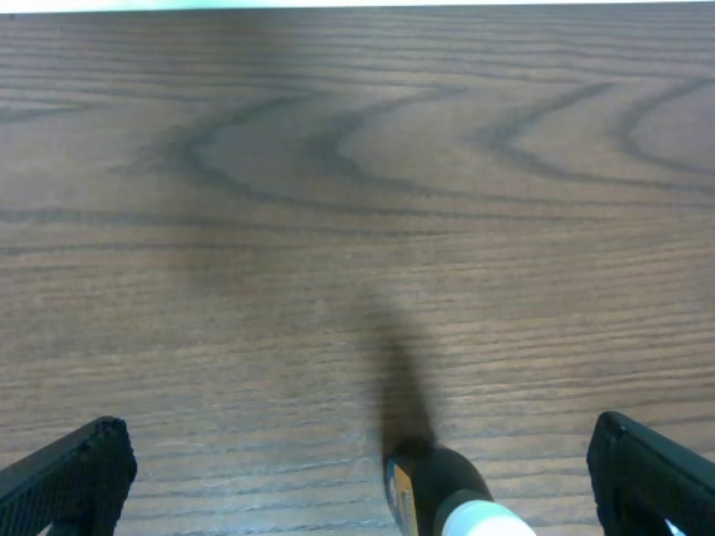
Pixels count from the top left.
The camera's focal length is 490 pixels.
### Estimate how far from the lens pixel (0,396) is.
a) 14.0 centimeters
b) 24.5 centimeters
b

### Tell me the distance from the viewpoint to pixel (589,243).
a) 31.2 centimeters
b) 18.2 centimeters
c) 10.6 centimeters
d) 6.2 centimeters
a

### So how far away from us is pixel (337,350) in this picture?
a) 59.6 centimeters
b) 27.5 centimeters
b

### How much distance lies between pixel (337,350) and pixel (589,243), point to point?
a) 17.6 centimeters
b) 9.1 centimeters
a

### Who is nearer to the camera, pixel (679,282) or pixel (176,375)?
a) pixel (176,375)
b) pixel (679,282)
a

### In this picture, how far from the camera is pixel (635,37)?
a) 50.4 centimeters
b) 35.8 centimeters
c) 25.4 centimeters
b

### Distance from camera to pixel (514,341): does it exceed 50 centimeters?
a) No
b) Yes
a

